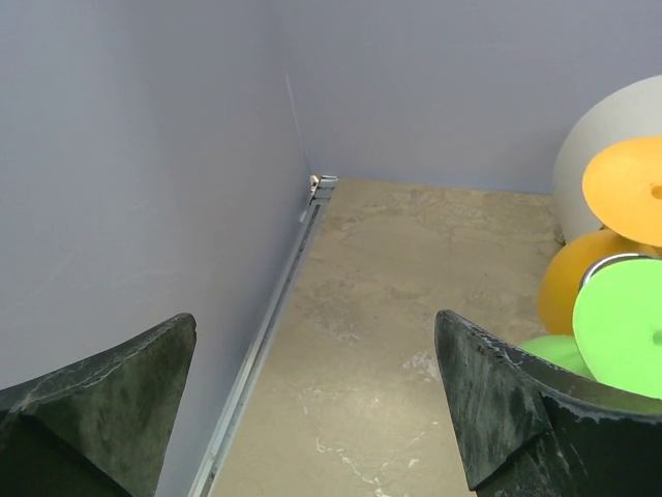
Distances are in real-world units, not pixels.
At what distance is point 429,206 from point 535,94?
0.755 ft

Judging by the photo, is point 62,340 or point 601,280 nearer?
point 601,280

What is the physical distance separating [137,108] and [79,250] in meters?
0.14

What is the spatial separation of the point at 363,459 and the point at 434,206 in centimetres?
42.0

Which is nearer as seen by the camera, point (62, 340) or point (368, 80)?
point (62, 340)

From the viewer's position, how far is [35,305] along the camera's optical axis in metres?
0.29

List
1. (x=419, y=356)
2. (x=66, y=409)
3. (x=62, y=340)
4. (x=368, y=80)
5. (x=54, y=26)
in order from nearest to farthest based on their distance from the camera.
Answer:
(x=66, y=409) < (x=54, y=26) < (x=62, y=340) < (x=419, y=356) < (x=368, y=80)

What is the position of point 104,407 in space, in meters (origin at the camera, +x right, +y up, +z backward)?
(-0.051, -0.034, -0.088)

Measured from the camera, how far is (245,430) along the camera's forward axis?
0.50 m

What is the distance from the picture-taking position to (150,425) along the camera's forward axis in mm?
110

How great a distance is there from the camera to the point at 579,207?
465 mm

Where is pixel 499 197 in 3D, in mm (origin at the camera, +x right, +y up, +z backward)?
(281, 94, -693)

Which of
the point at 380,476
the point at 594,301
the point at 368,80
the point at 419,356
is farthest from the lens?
the point at 368,80

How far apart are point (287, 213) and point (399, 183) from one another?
216 millimetres

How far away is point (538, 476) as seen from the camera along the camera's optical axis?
75 millimetres

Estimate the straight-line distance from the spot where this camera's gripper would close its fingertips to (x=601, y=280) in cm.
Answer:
13.0

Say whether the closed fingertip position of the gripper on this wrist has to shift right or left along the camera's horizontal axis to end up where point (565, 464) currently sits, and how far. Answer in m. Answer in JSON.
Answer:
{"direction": "right", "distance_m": 0.046}

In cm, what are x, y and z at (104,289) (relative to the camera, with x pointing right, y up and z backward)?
(-20.1, -3.2, -34.7)

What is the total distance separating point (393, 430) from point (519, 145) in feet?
1.55

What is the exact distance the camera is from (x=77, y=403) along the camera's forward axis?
78 mm

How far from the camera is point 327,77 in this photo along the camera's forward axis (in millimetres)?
638

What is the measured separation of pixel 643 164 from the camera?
0.22m

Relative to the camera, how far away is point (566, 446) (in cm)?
6.6

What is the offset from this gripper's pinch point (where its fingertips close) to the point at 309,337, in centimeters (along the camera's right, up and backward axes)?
(-2.9, -9.6, -42.3)

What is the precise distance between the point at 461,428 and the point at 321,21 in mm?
599

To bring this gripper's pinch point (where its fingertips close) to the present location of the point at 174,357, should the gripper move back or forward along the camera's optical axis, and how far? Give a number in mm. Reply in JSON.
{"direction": "back", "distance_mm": 22}

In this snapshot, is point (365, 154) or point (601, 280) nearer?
point (601, 280)
